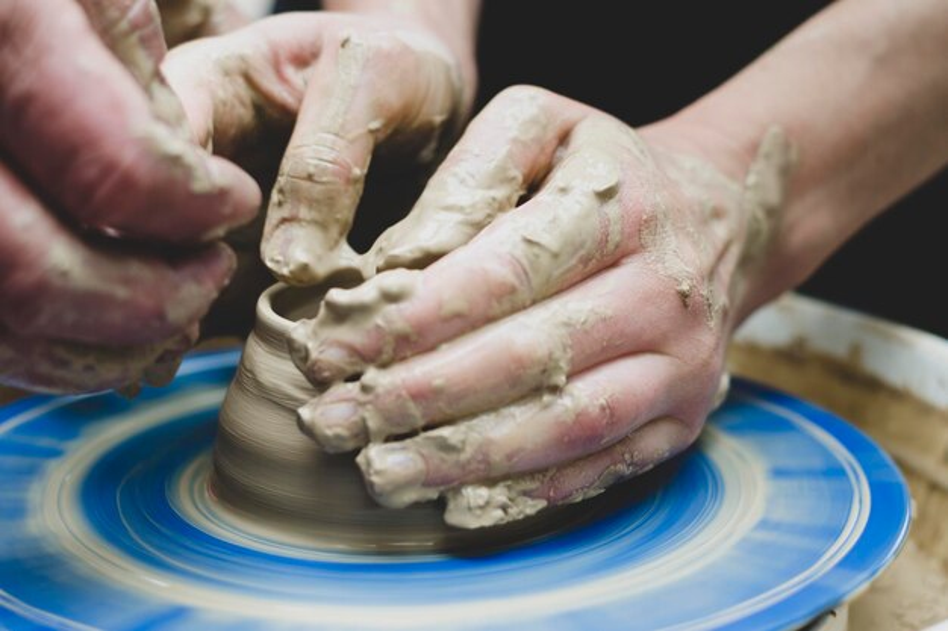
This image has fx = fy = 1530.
* **the spot at column 894, row 70 / the clay vessel at column 308, row 472 distance:** 24.2 cm.
* **sensor-to-clay vessel distance:** 36.5 cm.
* **which farther the spot at column 474, row 350 vs the spot at column 894, row 70:** The spot at column 894, row 70.
